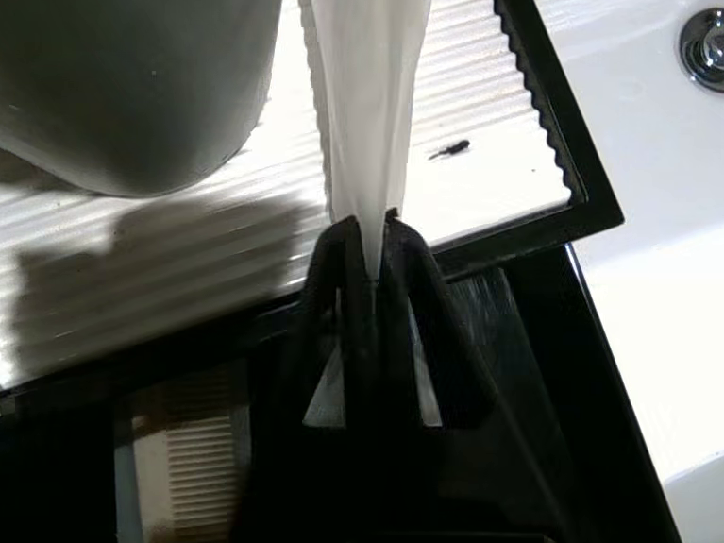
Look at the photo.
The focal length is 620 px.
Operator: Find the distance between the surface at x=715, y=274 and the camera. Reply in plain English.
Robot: From where the picture was taken, the surface at x=715, y=274 is about 0.370 metres away.
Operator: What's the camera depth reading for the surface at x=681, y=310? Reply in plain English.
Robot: From where the picture was taken, the surface at x=681, y=310 is about 0.363 metres away.
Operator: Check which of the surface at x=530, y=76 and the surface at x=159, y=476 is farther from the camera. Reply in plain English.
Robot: Between the surface at x=530, y=76 and the surface at x=159, y=476, the object deeper in the scene is the surface at x=159, y=476.
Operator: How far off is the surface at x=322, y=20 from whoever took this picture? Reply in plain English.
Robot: The range from the camera to the surface at x=322, y=20 is 0.133 metres.
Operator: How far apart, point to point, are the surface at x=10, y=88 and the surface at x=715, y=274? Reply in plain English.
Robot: Going straight from the surface at x=10, y=88 to the surface at x=715, y=274 covers 0.389 metres.
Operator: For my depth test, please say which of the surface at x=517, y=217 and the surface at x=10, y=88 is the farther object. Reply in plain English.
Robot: Seen from the camera, of the surface at x=517, y=217 and the surface at x=10, y=88 the further one is the surface at x=517, y=217.
